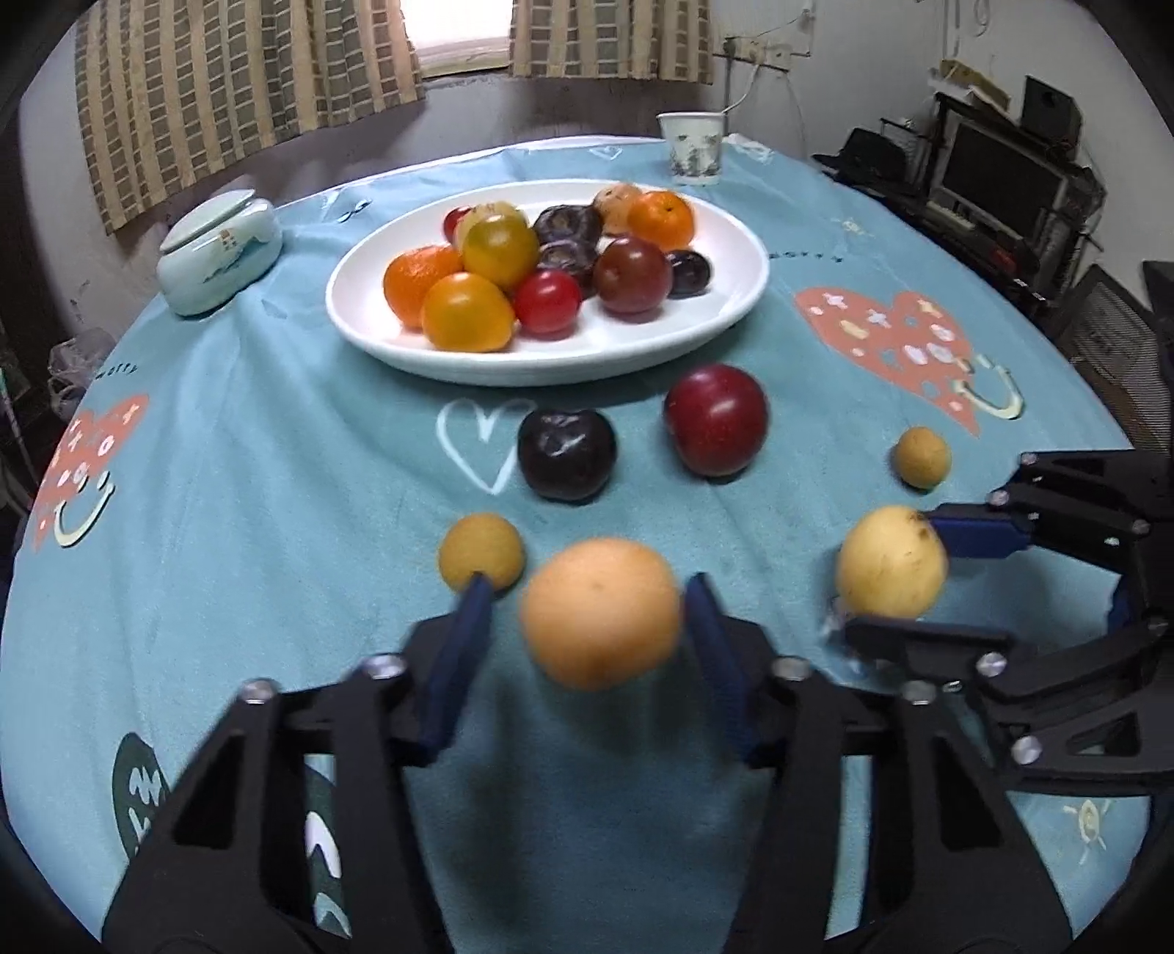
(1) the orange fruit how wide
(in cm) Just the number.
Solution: 4.3
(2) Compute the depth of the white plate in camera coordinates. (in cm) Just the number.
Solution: 17.3
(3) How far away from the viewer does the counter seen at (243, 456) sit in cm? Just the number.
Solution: 17.1
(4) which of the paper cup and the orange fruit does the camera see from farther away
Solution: paper cup
